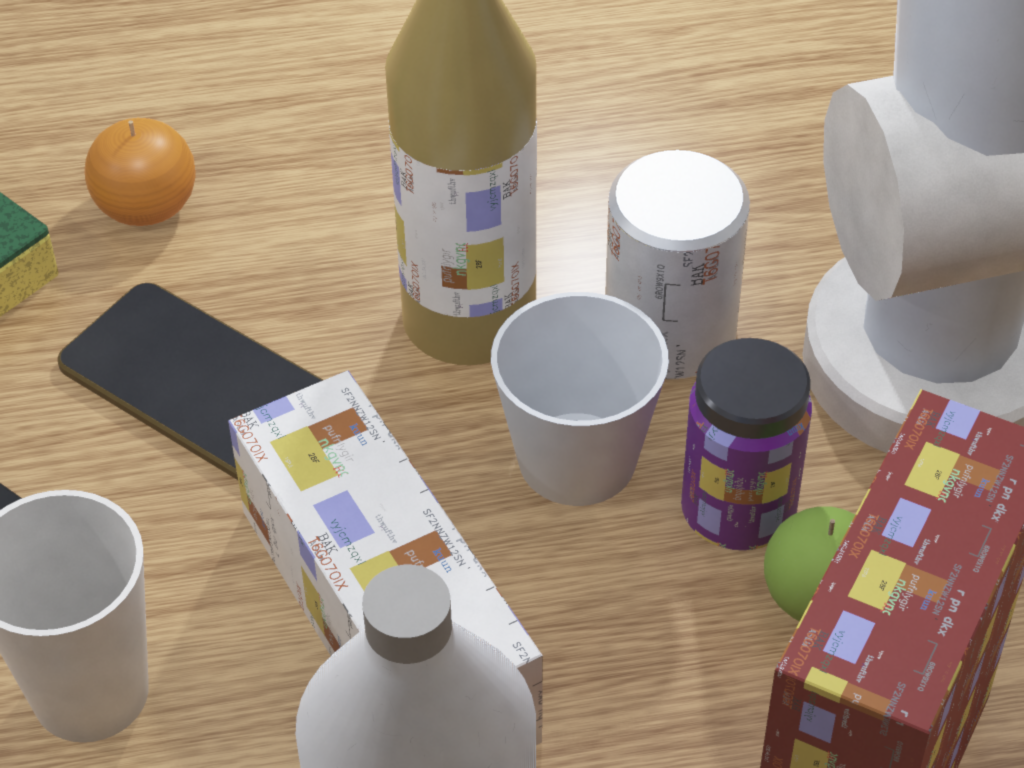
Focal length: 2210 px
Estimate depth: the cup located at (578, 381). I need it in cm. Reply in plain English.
Roughly 118.4 centimeters.
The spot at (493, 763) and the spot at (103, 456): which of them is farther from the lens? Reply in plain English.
The more distant is the spot at (103, 456).
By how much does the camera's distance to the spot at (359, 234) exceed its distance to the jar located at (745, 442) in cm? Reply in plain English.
Roughly 21.9 centimeters.
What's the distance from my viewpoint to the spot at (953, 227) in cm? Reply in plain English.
Estimated at 105.7 centimeters.
